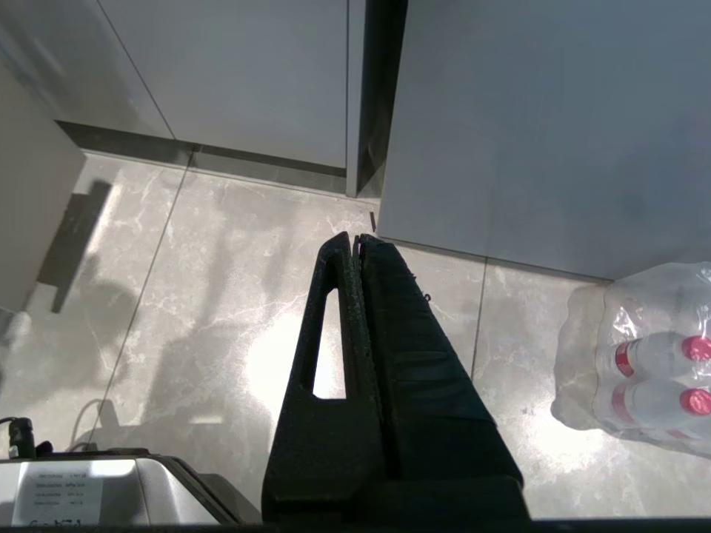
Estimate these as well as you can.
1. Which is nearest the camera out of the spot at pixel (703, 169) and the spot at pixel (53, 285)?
spot at pixel (703, 169)
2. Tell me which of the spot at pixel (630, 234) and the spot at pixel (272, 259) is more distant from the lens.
spot at pixel (272, 259)
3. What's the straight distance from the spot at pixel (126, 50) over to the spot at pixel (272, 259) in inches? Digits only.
15.9
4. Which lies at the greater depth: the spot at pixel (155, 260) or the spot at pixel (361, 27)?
spot at pixel (155, 260)
